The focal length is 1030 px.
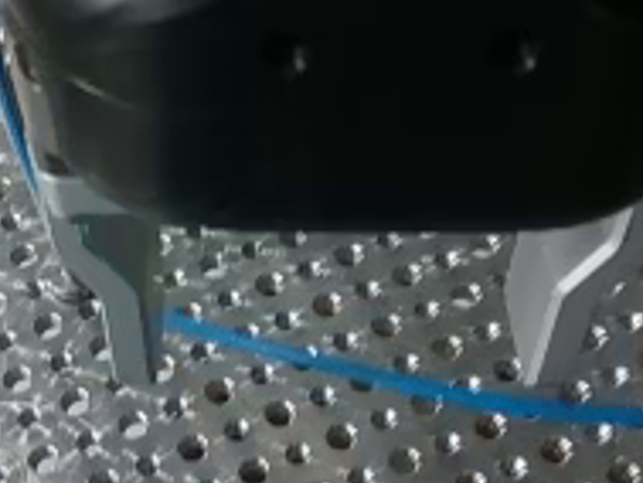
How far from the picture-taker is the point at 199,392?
1.030 ft

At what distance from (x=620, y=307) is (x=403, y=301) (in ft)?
0.225

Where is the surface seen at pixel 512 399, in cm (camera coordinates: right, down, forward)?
(5.7, 4.8, 31.3)

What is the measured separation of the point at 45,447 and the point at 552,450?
0.152 metres

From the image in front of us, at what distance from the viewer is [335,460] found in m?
0.305

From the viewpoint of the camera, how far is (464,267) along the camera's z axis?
33.8 centimetres

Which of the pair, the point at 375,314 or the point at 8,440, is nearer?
the point at 8,440

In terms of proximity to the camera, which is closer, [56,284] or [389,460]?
[389,460]

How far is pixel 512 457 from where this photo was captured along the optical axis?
12.10 inches

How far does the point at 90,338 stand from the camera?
32.2 cm

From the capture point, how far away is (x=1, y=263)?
335 millimetres

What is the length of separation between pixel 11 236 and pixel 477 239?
154 mm

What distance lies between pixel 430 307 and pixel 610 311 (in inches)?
2.22

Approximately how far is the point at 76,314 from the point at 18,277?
0.025 meters

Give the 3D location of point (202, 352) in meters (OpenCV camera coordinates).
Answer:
(-0.037, 0.035, 0.323)

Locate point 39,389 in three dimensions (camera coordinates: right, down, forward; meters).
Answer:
(-0.087, 0.046, 0.313)

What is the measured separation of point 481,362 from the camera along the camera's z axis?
0.321 metres

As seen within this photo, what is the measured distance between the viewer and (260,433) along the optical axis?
308 mm

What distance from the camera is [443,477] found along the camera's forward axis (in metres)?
0.304

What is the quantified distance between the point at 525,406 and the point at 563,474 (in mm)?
22
